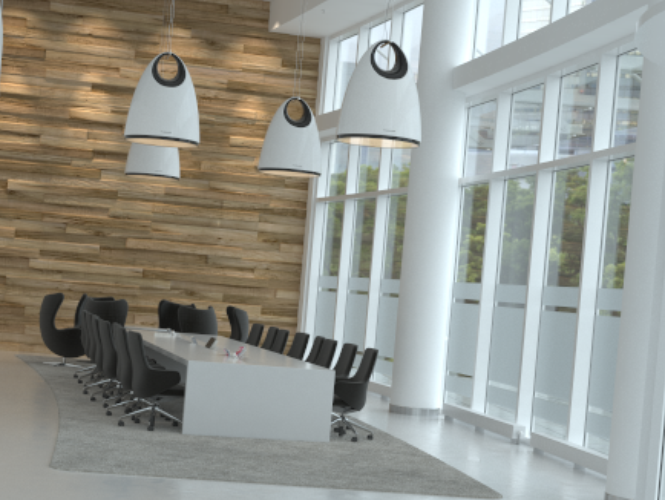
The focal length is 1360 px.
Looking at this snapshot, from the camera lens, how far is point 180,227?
24.6 m

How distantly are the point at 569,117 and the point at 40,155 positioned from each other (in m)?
11.6

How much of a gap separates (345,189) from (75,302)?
17.2 feet

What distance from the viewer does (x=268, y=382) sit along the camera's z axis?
13.5 metres

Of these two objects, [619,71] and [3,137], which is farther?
[3,137]

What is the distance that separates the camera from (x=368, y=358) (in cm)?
1429

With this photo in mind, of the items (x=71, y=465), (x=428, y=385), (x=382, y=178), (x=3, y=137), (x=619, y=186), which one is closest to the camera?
(x=71, y=465)

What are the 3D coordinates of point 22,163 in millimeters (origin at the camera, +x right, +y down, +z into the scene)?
(-5485, -1525, 23958)

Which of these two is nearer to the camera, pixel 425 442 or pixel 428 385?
pixel 425 442

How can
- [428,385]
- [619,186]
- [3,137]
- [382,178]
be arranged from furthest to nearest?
1. [3,137]
2. [382,178]
3. [428,385]
4. [619,186]

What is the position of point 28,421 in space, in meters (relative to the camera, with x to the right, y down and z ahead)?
(-3.02, 1.70, 13.36)

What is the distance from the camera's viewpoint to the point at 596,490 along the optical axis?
11.9 metres

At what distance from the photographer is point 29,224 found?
78.8 ft

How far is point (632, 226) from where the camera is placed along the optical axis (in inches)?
432

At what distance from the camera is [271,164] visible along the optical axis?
18.3 meters

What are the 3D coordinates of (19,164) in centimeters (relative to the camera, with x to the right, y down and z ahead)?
(-554, -150, 2395)

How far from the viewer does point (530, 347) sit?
15.7m

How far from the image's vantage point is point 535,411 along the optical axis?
15.6m

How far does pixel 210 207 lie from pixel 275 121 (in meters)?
6.43

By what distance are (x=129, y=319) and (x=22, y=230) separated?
2467 millimetres

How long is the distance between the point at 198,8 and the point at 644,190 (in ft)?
49.9

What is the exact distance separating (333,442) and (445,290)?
4768mm

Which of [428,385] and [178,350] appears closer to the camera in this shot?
[178,350]
